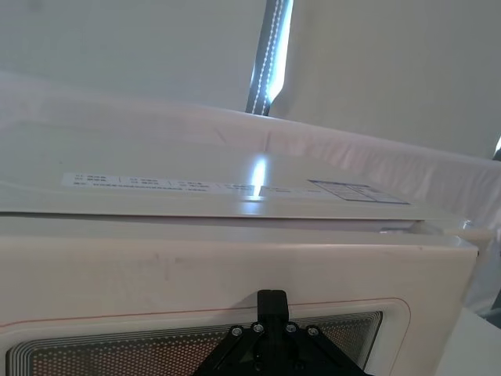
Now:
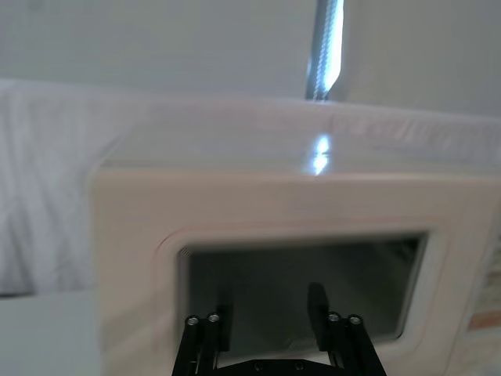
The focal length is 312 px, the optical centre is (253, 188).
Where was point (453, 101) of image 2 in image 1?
[388, 125]
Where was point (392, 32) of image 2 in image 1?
[337, 51]
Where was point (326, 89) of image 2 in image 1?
[268, 101]
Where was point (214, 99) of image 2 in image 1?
[135, 102]
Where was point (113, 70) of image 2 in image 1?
[12, 49]
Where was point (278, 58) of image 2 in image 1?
[219, 61]
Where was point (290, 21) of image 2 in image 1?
[234, 23]
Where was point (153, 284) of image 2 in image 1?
out of view
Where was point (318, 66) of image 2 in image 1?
[261, 75]
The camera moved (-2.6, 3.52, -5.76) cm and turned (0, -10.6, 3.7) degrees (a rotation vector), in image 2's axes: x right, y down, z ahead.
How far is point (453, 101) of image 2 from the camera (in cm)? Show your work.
Match in image 1: (388, 125)
Lens distortion: small
Without the rotation = (388, 125) rotated by (0, 10.6, -3.7) degrees = (458, 107)
Disparity in y = 107 - 101 = 6 px, too small to triangulate
Depth by eye ~ 91.2 cm
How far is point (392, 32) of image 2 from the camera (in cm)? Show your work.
Match in image 1: (337, 51)
Lens distortion: small
Without the rotation = (337, 51) rotated by (0, 10.6, -3.7) degrees = (393, 34)
Disparity in y = 34 - 32 = 2 px, too small to triangulate
Depth by eye ~ 80.5 cm
